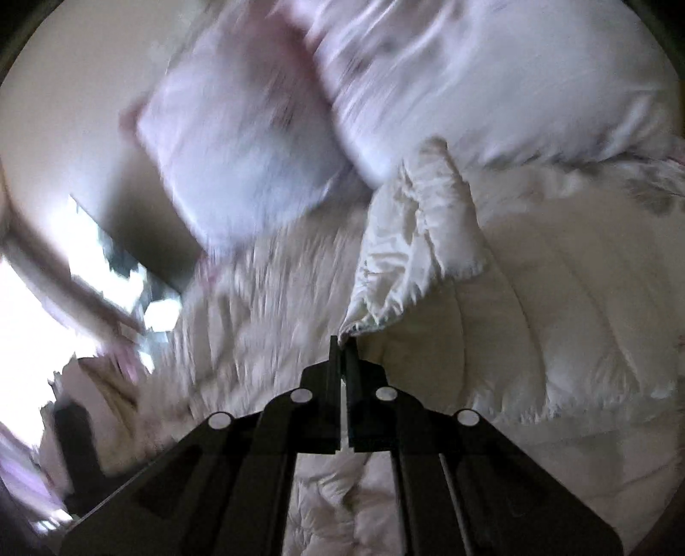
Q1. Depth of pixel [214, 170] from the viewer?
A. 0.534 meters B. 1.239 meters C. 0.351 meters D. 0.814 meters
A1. C.

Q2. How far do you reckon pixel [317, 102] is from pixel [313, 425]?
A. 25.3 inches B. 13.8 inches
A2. B.

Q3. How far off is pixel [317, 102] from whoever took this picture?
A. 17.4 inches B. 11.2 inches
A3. B.

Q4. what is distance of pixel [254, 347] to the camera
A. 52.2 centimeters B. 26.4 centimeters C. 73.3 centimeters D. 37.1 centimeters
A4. B.

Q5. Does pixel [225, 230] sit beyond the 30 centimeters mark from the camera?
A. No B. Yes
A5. B.

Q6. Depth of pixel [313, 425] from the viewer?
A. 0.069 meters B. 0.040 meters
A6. A.

